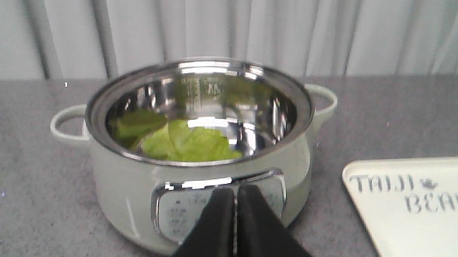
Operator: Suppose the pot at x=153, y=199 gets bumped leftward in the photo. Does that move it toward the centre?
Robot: no
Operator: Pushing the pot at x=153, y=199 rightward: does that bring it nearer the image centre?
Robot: yes
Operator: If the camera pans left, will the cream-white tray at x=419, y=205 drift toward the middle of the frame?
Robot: no
